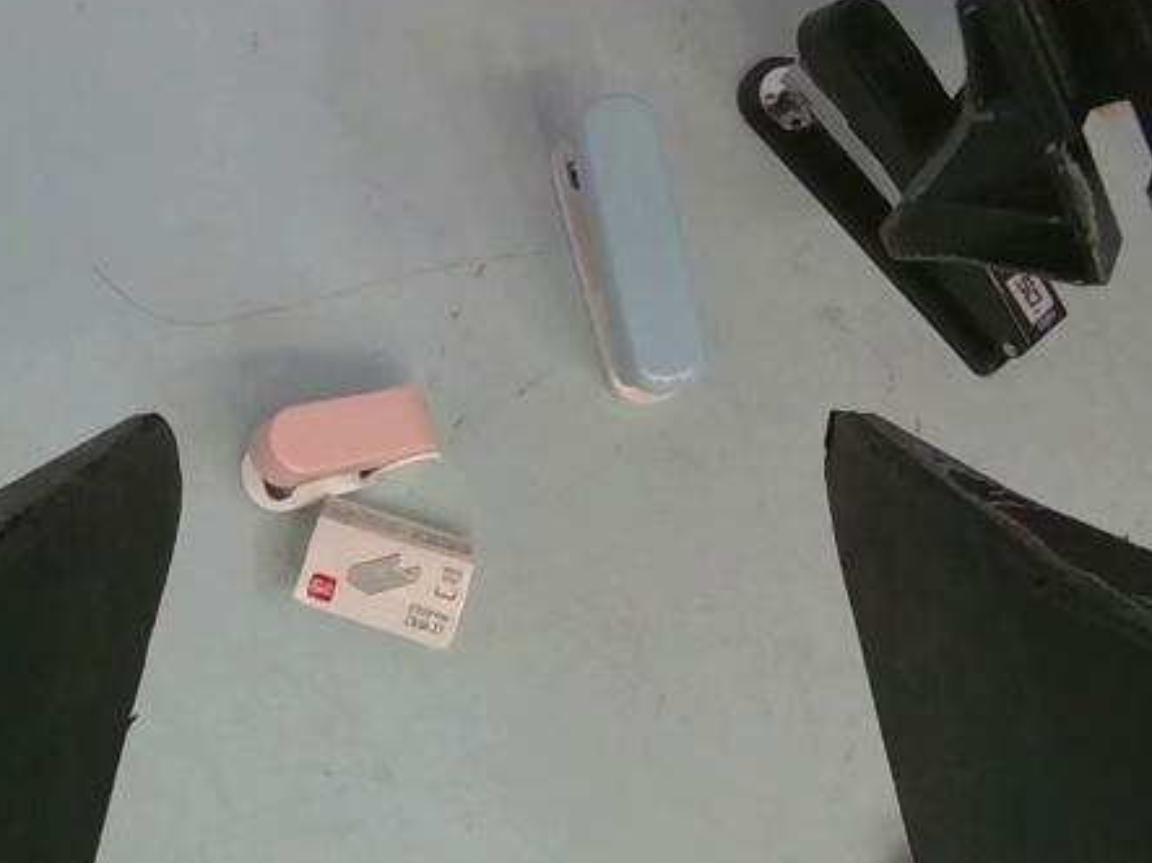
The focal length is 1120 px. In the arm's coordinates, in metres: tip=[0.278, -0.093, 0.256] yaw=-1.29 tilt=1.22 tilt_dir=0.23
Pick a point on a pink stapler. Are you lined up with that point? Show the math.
Pink stapler: at (334, 443)
Spot straight below the gripper: (425, 586)
Gap right in the image ≈ -0.031 m
Gap up in the image ≈ 0.041 m
Image right, in the arm's axes = (cos(yaw), sin(yaw)) = (cos(-1.29), sin(-1.29)) = (0.277, -0.961)
Image up, in the arm's axes = (-sin(yaw), cos(yaw)) = (0.961, 0.277)
Move = gap right × image right + gap up × image up = -0.031 × (0.277, -0.961) + 0.041 × (0.961, 0.277) = (0.031, 0.041) m
Goal = tip + move = (0.278, -0.093) + (0.031, 0.041) = (0.309, -0.052) m
Distance to move = √(0.031² + 0.041²) = 0.051 m
Lined up (within 0.02 m)? 0.051 ≥ 0.02, so no
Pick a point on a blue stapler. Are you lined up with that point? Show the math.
Blue stapler: at (609, 167)
Spot straight below the gripper: (425, 586)
Gap right in the image ≈ 0.060 m
Gap up in the image ≈ 0.138 m
Image right, in the arm's axes = (cos(yaw), sin(yaw)) = (cos(-1.29), sin(-1.29)) = (0.277, -0.961)
Image up, in the arm's axes = (-sin(yaw), cos(yaw)) = (0.961, 0.277)
Move = gap right × image right + gap up × image up = 0.060 × (0.277, -0.961) + 0.138 × (0.961, 0.277) = (0.149, -0.019) m
Goal = tip + move = (0.278, -0.093) + (0.149, -0.019) = (0.427, -0.112) m
Distance to move = √(0.149² + (-0.019)²) = 0.150 m
Lined up (within 0.02 m)? 0.150 ≥ 0.02, so no
